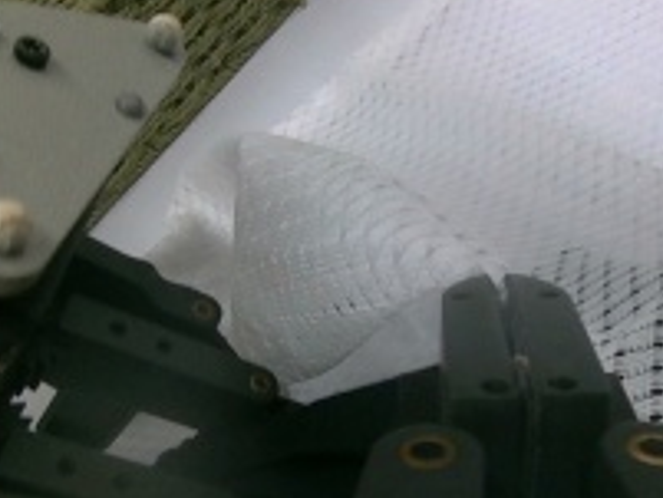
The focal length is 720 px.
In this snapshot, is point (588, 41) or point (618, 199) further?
point (588, 41)

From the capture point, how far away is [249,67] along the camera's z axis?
368 millimetres

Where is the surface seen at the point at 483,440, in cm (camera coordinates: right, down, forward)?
(2.1, 2.6, 9.6)

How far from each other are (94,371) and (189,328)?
0.03 meters

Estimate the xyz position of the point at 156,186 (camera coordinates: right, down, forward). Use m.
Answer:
(-0.082, -0.029, 0.362)

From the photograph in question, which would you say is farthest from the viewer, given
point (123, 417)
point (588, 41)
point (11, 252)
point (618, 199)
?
point (588, 41)

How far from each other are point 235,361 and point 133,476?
2.05 inches

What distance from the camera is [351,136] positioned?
32.0 cm

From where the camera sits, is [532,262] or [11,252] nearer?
[11,252]

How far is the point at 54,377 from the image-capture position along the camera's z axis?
0.15 meters

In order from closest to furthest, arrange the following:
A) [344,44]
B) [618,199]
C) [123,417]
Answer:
[123,417], [618,199], [344,44]

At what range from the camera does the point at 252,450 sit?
6.02 inches

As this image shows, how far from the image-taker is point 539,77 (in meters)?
0.29

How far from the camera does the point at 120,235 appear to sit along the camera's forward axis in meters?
0.36

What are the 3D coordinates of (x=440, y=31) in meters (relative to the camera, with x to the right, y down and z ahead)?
(0.049, -0.097, 0.322)

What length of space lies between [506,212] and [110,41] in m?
0.20

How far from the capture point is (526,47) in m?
0.30

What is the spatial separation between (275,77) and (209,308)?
0.20 m

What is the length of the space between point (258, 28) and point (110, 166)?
0.30 m

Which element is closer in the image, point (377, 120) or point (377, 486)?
point (377, 486)

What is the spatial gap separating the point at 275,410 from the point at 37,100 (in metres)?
0.10

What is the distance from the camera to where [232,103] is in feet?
1.19

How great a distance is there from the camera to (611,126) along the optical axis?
26.5cm
